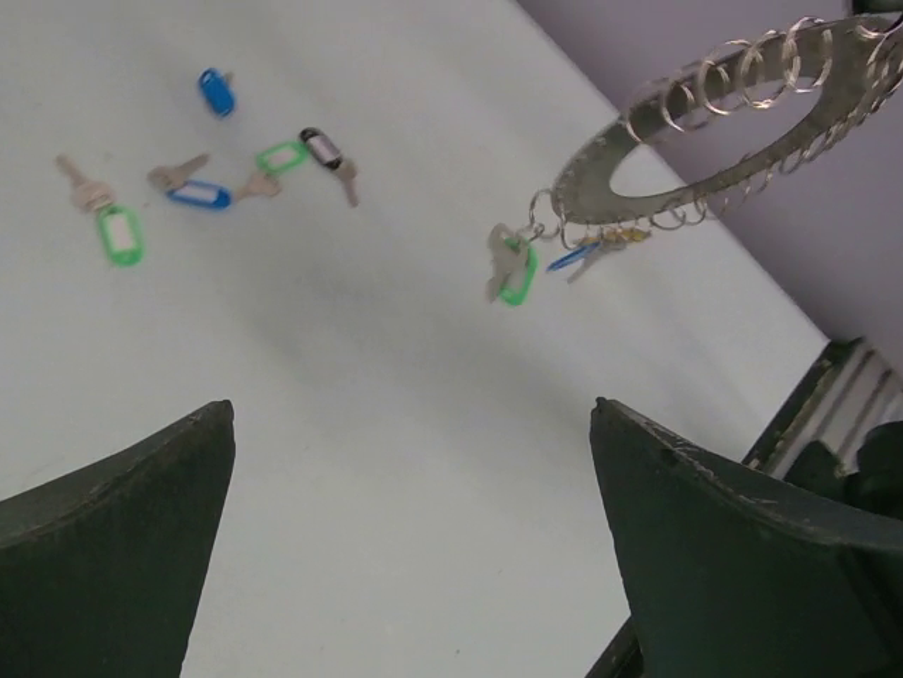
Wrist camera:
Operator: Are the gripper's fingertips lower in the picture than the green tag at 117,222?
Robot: Yes.
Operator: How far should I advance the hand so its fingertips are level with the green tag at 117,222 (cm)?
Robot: 26.1 centimeters in the pointing direction.
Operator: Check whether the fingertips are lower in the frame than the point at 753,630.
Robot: No.
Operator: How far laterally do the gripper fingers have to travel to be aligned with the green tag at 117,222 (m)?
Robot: Approximately 0.213 meters left.
